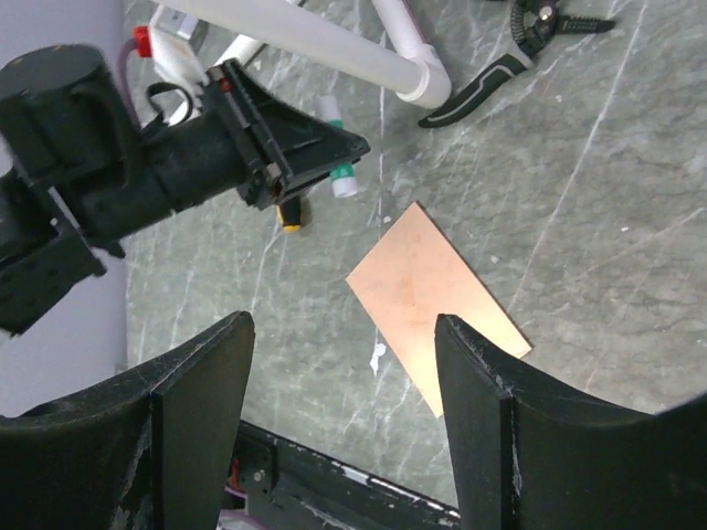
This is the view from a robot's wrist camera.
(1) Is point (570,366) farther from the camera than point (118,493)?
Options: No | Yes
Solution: Yes
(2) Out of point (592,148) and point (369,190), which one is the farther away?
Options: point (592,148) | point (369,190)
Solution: point (369,190)
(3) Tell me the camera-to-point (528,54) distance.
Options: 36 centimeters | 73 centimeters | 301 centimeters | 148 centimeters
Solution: 36 centimeters
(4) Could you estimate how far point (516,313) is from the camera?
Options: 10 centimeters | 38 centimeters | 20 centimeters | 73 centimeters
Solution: 38 centimeters
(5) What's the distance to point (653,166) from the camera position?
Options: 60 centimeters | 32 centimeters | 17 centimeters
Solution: 32 centimeters
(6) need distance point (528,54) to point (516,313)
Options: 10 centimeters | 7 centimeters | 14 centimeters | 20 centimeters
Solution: 20 centimeters
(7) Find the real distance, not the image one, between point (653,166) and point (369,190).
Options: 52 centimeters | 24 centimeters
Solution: 24 centimeters
